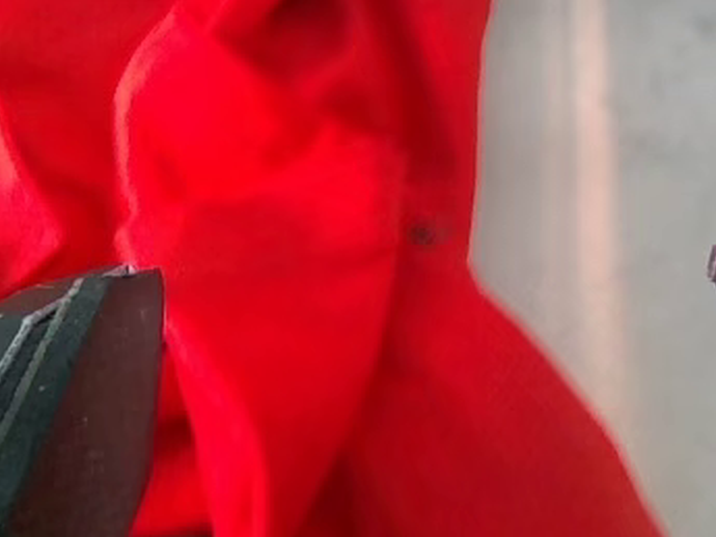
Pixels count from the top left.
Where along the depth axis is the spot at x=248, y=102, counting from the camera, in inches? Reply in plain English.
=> From the lens, the spot at x=248, y=102 is about 6.9 inches away.
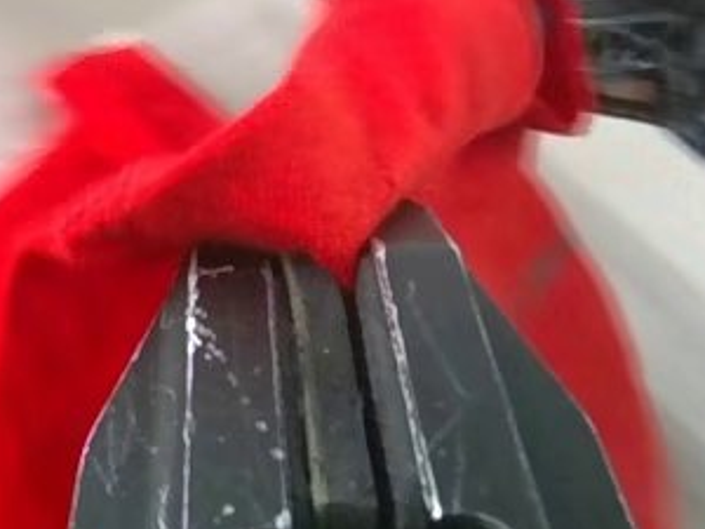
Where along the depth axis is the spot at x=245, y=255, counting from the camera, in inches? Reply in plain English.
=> From the lens, the spot at x=245, y=255 is about 2.9 inches away.
